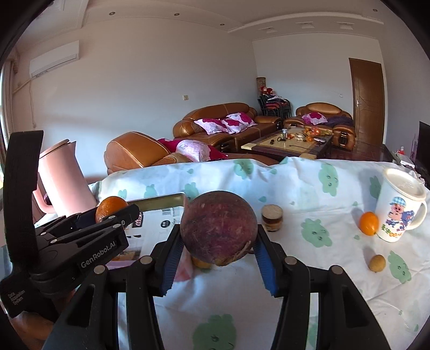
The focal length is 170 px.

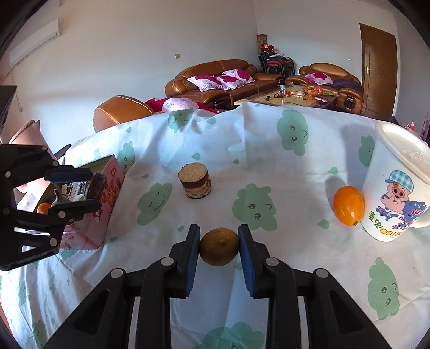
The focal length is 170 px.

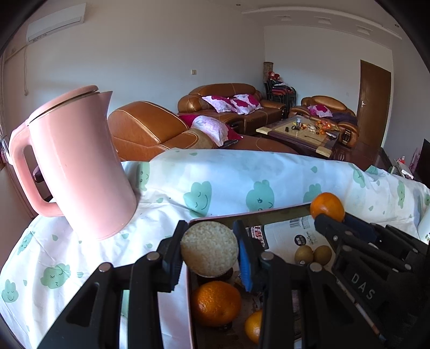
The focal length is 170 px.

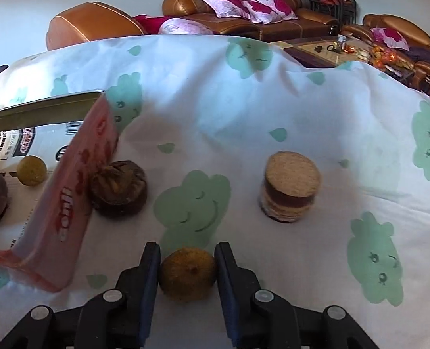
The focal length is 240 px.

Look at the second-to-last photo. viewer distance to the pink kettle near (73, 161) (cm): 15.0
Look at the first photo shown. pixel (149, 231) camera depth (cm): 27.5
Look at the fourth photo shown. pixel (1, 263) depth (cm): 7.9
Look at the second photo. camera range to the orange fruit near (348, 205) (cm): 12.2
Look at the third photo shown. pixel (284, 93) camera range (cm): 312.4
